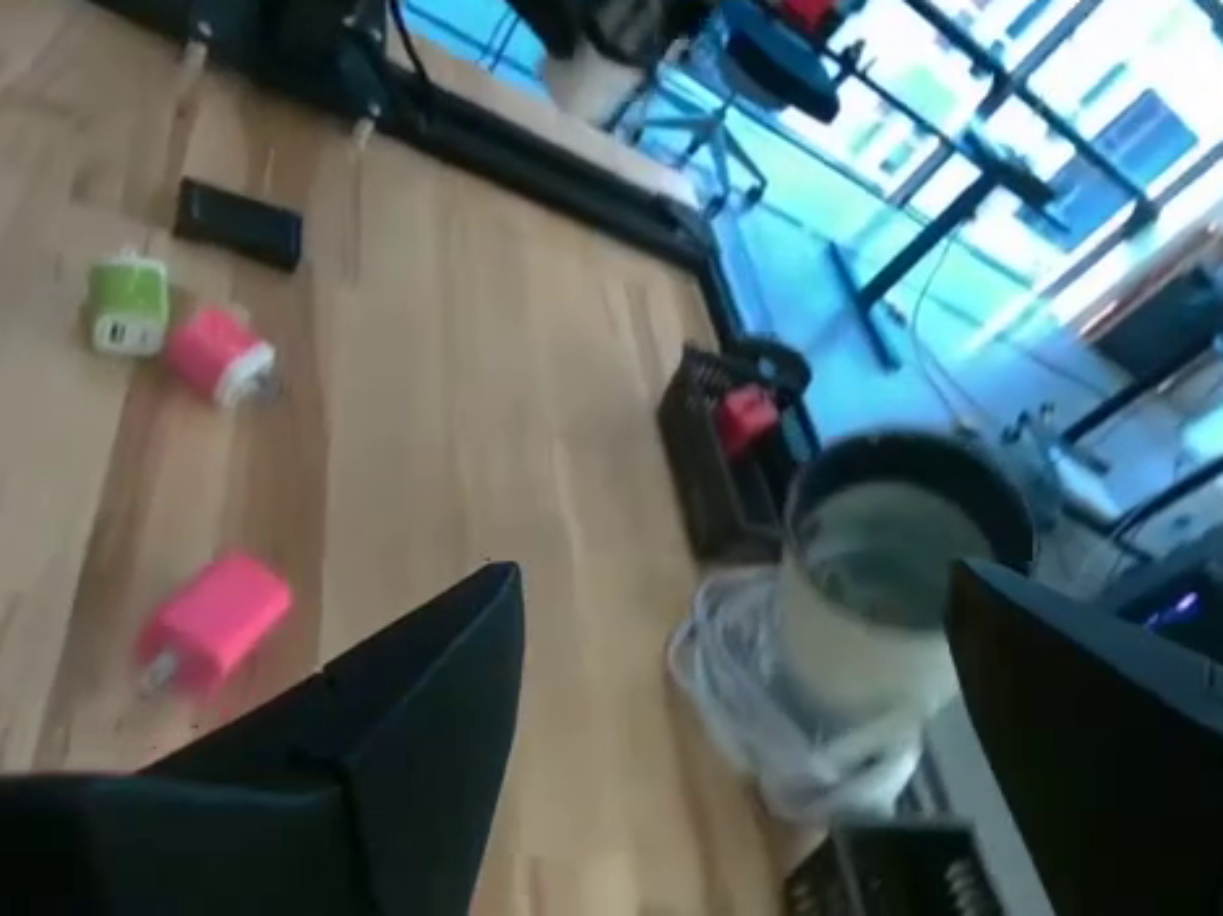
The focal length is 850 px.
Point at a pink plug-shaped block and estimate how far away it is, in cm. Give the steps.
Location: (230, 604)
Edges: (174, 595), (241, 661)
Size in the image = sqrt((241 - 174)^2 + (661 - 595)^2) = 94 px
Real size: about 3.2 cm
Depth = focal length * real size / size in the image = 850 * 3.2 / 94 = 28.9 cm
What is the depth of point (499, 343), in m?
0.538
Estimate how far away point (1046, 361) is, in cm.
449.2
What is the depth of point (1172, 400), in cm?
365.8
